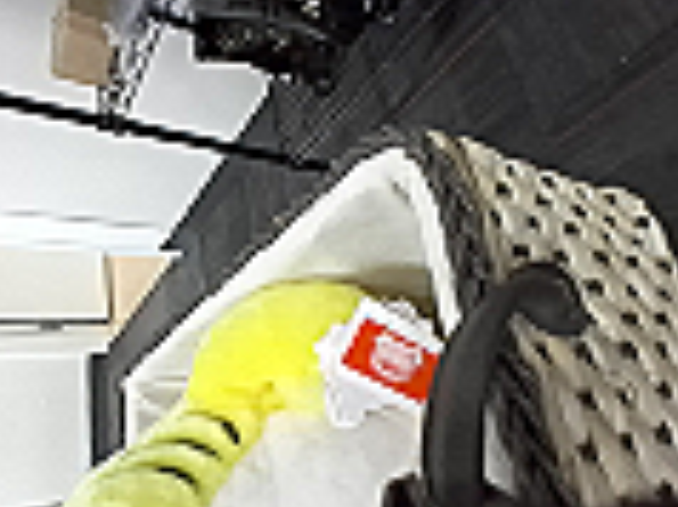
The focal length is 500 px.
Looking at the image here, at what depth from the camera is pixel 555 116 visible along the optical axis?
824 mm

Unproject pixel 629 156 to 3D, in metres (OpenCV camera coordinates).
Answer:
(0.431, -0.144, 0.723)

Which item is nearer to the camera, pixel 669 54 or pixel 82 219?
pixel 669 54

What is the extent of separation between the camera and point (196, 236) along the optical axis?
2067 mm

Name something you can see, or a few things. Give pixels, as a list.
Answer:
- red-and-white card (384,356)

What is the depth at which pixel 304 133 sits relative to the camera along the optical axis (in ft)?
4.707

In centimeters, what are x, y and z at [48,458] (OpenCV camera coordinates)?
(-159.6, 113.0, 276.5)

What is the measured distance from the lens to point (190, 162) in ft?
5.496

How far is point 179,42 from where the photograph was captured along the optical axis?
1.240 metres

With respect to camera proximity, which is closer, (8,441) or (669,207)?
(669,207)

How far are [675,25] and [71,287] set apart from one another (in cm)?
303.8

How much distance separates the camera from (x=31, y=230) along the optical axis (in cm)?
175.2

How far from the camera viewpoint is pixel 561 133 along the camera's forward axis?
81.4cm

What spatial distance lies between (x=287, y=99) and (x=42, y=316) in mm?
2169

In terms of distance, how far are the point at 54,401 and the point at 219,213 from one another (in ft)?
5.889

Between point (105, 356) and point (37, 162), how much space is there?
6.340 ft

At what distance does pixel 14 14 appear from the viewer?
1073mm
